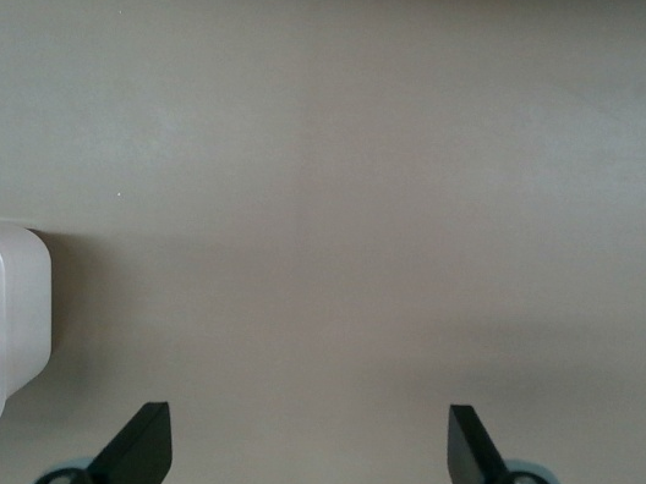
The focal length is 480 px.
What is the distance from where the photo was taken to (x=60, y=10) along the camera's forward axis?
584 millimetres

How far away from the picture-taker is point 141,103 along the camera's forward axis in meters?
0.592

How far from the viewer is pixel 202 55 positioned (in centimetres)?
58.7

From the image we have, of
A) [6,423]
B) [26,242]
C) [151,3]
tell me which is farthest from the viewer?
[6,423]

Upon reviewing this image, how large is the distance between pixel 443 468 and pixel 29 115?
697 mm

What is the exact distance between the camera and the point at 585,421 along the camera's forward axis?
621mm

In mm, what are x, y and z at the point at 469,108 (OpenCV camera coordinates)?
(186, -170, 592)

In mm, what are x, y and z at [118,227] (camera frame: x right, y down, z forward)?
(-256, -18, 604)

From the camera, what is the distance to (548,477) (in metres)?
0.626

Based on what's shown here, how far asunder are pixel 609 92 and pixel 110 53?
0.629m

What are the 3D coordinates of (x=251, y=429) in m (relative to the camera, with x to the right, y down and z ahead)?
(-0.094, 0.247, 0.623)

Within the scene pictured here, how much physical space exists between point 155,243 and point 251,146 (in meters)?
0.172

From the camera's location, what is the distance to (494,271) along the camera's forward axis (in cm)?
60.7

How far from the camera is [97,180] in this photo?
1.965ft

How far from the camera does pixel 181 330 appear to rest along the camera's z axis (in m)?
0.614

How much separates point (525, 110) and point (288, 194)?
1.054 ft

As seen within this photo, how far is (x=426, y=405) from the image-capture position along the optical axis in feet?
2.035

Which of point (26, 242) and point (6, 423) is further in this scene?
point (6, 423)

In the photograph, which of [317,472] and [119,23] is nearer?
[119,23]

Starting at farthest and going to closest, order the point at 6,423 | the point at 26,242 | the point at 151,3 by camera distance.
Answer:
the point at 6,423, the point at 151,3, the point at 26,242

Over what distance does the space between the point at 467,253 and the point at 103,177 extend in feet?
1.541

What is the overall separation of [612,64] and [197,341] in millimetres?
641
